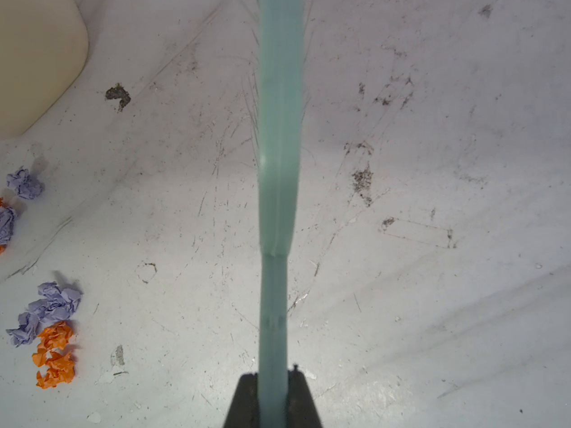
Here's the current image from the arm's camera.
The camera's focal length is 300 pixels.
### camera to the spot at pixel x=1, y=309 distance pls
Approx. 33.6 centimeters.

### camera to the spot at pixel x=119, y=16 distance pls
Approx. 30.3 centimeters.

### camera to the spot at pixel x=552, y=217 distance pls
Approx. 21.4 centimeters.

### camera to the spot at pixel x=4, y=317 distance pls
Approx. 33.5 centimeters.

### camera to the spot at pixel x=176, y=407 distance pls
Approx. 27.8 centimeters.

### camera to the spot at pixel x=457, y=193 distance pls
Approx. 22.8 centimeters.

